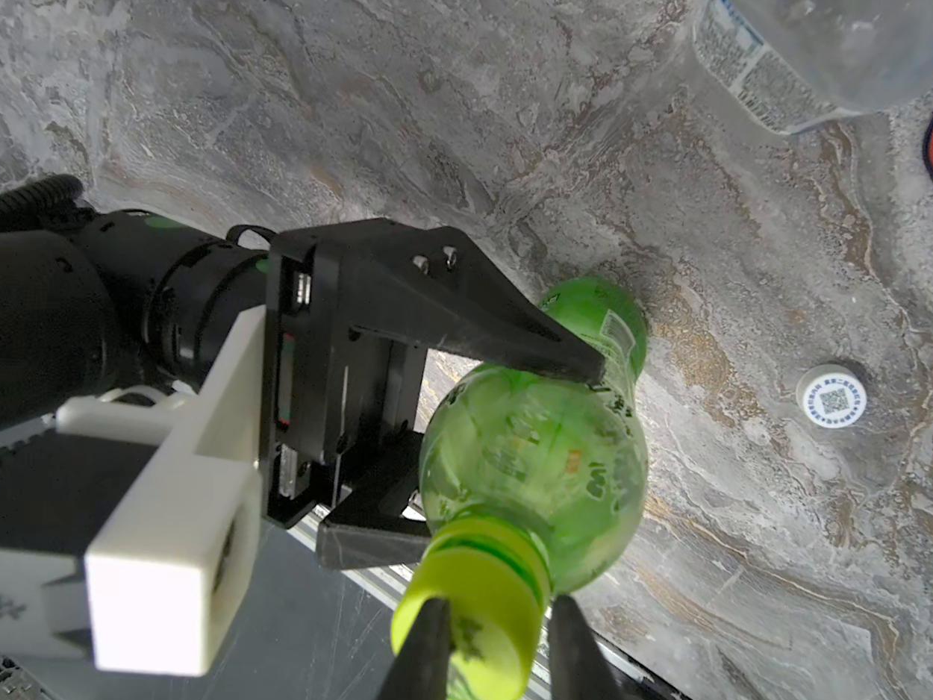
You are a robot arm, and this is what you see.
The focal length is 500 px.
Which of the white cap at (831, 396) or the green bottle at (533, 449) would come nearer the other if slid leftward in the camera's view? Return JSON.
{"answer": "the white cap"}
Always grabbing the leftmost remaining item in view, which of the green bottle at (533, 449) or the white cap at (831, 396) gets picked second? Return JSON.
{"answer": "the white cap"}
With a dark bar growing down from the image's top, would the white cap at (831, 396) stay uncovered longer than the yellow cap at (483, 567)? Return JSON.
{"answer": "no"}
